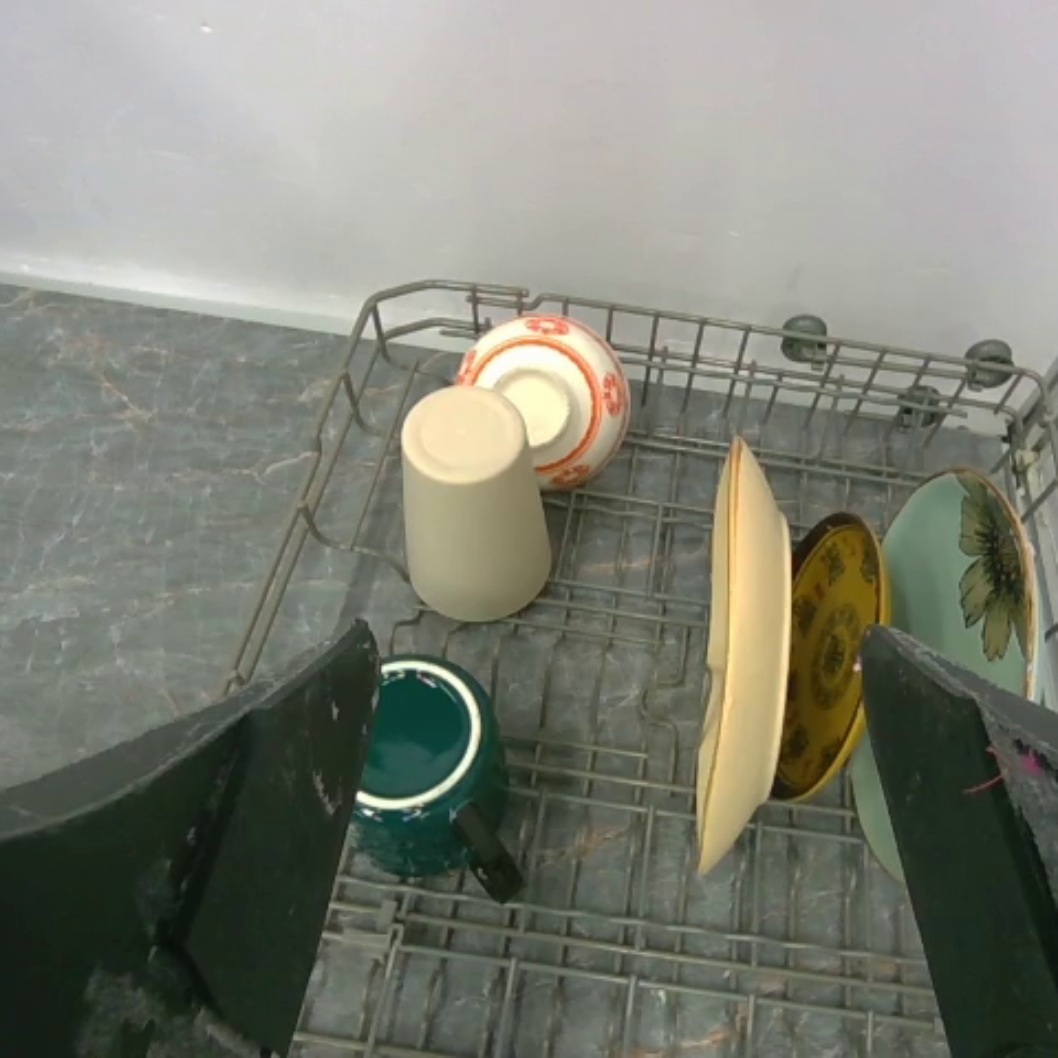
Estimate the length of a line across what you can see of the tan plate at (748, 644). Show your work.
True size ~ 15.6 cm
Edge pixels: (733, 845), (759, 469)
Size in the image = sqrt((759 - 733)**2 + (845 - 469)**2) = 377 px
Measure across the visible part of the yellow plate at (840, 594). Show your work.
True size ~ 13.7 cm
Edge pixels: (824, 784), (847, 514)
Size in the image = sqrt((847 - 824)**2 + (784 - 514)**2) = 271 px
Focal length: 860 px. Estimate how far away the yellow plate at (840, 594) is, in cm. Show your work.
Depth = focal length * true size / size in the image = 860 * 13.7 / 271 = 43.5 cm
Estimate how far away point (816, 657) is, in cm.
46.8
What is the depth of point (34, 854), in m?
0.06
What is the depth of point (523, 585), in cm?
50.2
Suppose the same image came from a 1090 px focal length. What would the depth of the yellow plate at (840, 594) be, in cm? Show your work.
Depth = focal length * true size / size in the image = 1090 * 13.7 / 271 = 55.1 cm
